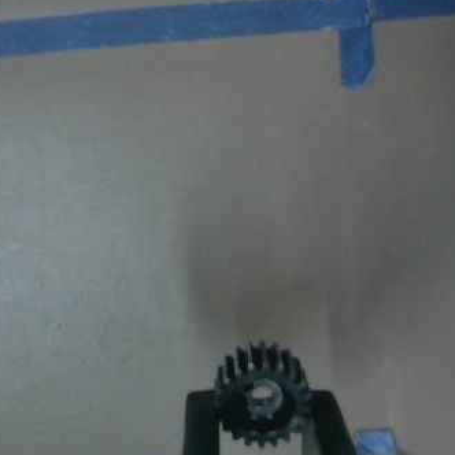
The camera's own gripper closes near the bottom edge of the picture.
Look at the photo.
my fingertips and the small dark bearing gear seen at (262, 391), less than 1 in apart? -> Yes.
